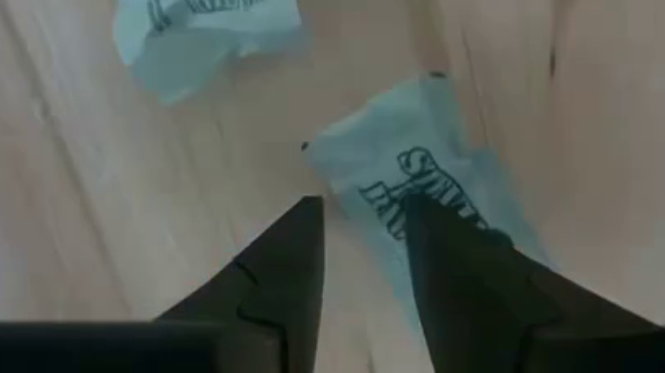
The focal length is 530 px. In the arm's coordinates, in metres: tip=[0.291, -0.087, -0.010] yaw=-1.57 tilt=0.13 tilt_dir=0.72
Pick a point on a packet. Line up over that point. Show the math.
Packet: pixel (400, 176)
Going straight down, the gripper lands at: (366, 200)
Offset right in the picture: about 0.007 m
Offset up in the picture: about 0.006 m
Picture right, in the arm's axes = (cos(yaw), sin(yaw)) = (cos(-1.57), sin(-1.57)) = (0.001, -1.000)
Picture up, in the arm's axes = (-sin(yaw), cos(yaw)) = (1.000, 0.001)
Move = offset right * picture right + offset up * picture up = 0.007 * (0.001, -1.000) + 0.006 * (1.000, 0.001) = (0.006, -0.007) m
Target = tip + move = (0.291, -0.087) + (0.006, -0.007) = (0.297, -0.094) m
Length of the move = sqrt(0.006^2 + (-0.007)^2) = 0.009 m
Already lined up (within 0.02 m)? 0.009 < 0.02, so yes
